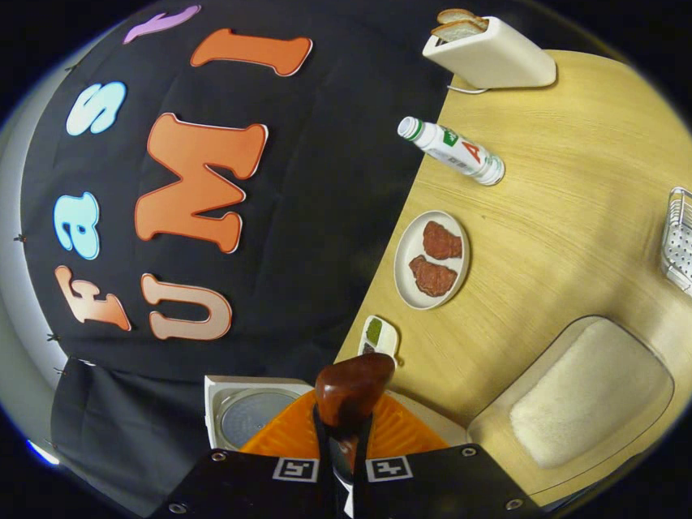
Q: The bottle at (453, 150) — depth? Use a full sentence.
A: The bottle at (453, 150) sits 31.8 centimeters from the camera.
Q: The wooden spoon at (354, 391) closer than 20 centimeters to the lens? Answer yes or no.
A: Yes.
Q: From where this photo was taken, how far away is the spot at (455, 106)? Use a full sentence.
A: From the lens, the spot at (455, 106) is about 47.1 centimeters away.
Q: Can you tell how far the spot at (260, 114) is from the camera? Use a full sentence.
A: From where the picture was taken, the spot at (260, 114) is about 49.2 centimeters away.
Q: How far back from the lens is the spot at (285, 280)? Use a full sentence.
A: The estimated depth of the spot at (285, 280) from the camera is 76.1 centimeters.
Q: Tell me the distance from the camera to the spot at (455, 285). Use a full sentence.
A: From the viewpoint of this photo, the spot at (455, 285) is 41.4 centimeters away.
